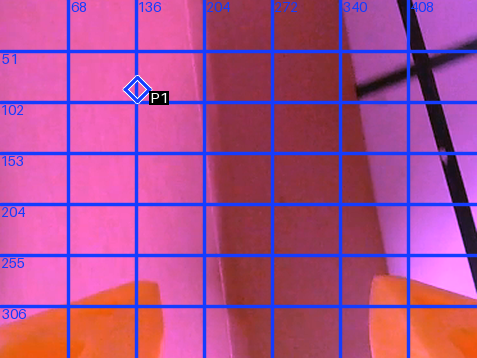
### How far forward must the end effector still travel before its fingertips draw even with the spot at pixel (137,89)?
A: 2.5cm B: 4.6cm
B

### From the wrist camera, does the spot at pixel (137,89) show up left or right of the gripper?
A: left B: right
A

